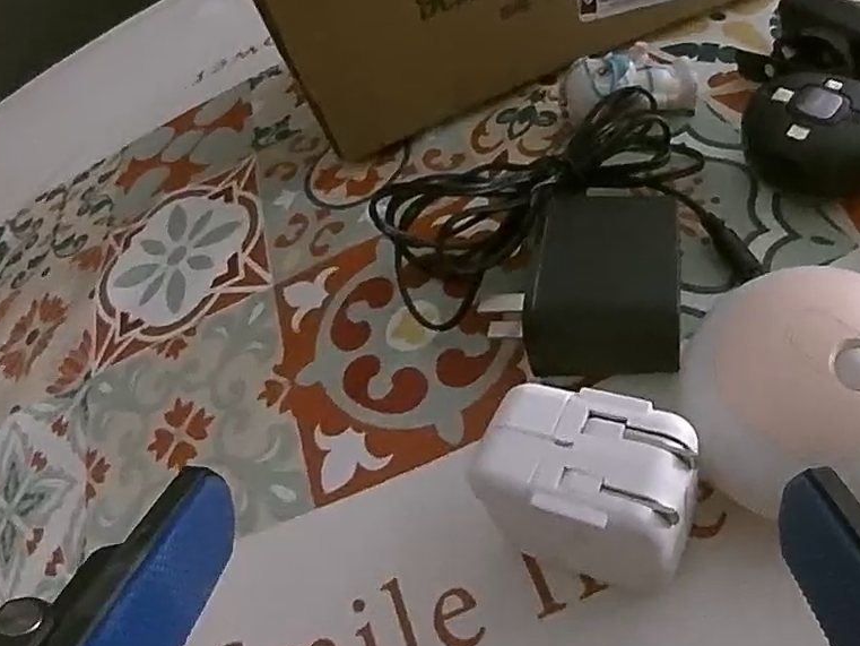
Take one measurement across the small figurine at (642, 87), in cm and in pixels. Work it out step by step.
True span ~ 5.4 cm
Edges: (557, 84), (696, 89)
Apparent span = sqrt((696 - 557)**2 + (89 - 84)**2) = 139 px
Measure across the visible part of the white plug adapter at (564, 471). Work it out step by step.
True span ~ 4.6 cm
Edges: (479, 444), (694, 514)
Apparent span = sqrt((694 - 479)**2 + (514 - 444)**2) = 226 px
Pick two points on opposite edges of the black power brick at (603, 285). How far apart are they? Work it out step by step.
True span ~ 4.1 cm
Edges: (525, 287), (679, 285)
Apparent span = sqrt((679 - 525)**2 + (287 - 285)**2) = 154 px
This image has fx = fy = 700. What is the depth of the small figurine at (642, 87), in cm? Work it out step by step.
Distance = focal length * true span / apparent span = 700 * 5.4 / 139 = 27.2 cm
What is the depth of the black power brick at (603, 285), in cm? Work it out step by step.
Distance = focal length * true span / apparent span = 700 * 4.1 / 154 = 18.6 cm
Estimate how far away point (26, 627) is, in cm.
6.3
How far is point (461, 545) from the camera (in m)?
0.173
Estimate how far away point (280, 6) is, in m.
0.229
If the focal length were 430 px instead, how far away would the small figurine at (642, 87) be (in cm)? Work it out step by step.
Distance = focal length * true span / apparent span = 430 * 5.4 / 139 = 16.7 cm
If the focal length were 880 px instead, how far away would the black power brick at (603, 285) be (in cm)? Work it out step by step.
Distance = focal length * true span / apparent span = 880 * 4.1 / 154 = 23.4 cm
